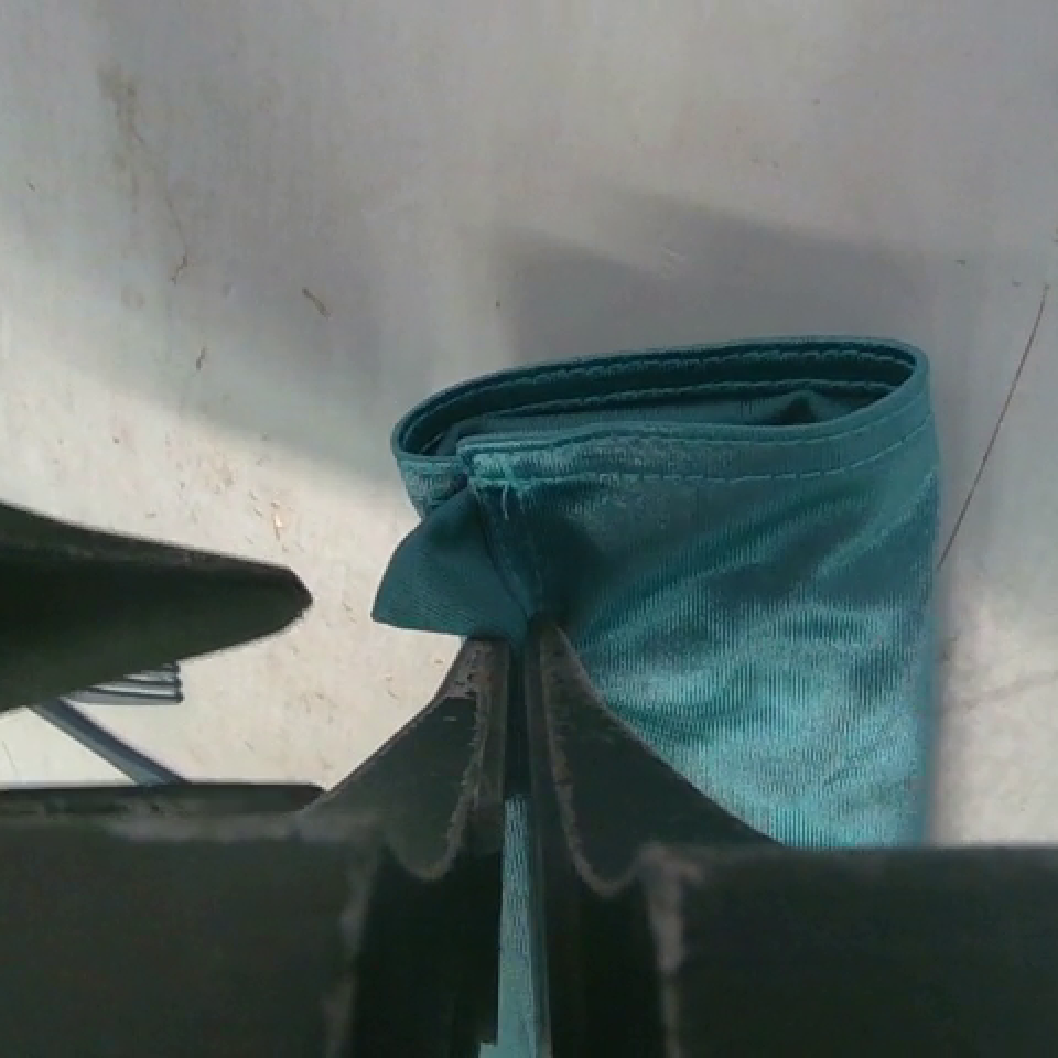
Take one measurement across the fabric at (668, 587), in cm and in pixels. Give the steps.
Actual size ≈ 8.2 cm
Opposite edges: (385, 580), (931, 594)
Size in the image = √((931 - 385)² + (594 - 580)²) = 546 px
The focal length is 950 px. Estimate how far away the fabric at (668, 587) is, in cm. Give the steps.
Distance from the camera = focal length × actual size / size in the image = 950 × 8.2 / 546 = 14.3 cm
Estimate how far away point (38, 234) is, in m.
0.21
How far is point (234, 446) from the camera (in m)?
0.21
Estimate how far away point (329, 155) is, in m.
0.17
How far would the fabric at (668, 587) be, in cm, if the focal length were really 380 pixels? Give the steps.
Distance from the camera = focal length × actual size / size in the image = 380 × 8.2 / 546 = 5.7 cm
